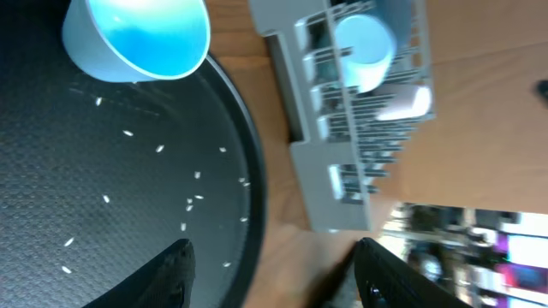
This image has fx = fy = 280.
Question: Farther one, the spot at pixel (32,281) or the spot at pixel (536,79)?
Answer: The spot at pixel (536,79) is farther.

Question: Farther one, the spot at pixel (354,183) or the spot at pixel (255,159)?
Answer: The spot at pixel (354,183) is farther.

Question: Farther one, the spot at pixel (390,44) or the spot at pixel (520,15)?
Answer: The spot at pixel (520,15) is farther.

Question: Any idea how far the spot at pixel (354,183) is from the spot at pixel (255,159)?
Answer: About 14.8 centimeters.

Question: Compute the norm of the vector from the spot at pixel (390,44) to the spot at pixel (536,79).
Answer: 44.8 centimeters

Question: depth from camera for the spot at pixel (124,143)
Answer: I'd estimate 23.0 centimeters.

Question: what is distance between the spot at pixel (124,143) and the spot at pixel (520,15)
Answer: 78.4 centimeters or so.

